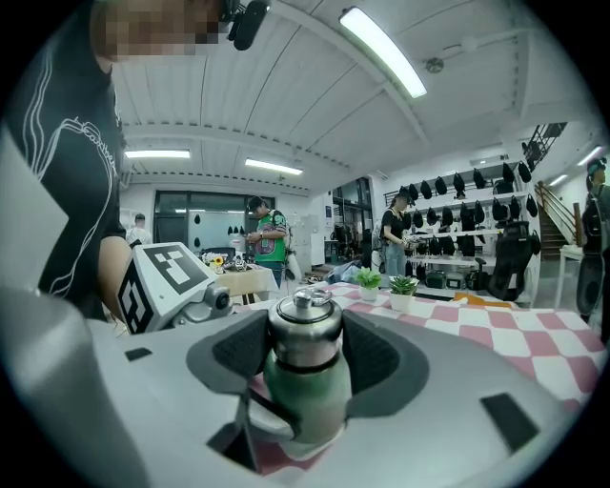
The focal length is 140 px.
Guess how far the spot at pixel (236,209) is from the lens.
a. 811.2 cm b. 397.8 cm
b
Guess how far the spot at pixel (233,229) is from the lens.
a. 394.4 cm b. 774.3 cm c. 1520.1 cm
a
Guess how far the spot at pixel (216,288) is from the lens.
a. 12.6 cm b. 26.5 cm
a
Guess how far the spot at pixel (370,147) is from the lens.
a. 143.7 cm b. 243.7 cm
b
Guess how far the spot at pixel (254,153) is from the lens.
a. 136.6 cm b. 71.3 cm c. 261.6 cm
c
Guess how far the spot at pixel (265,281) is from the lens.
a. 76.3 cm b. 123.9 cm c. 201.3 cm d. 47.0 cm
b
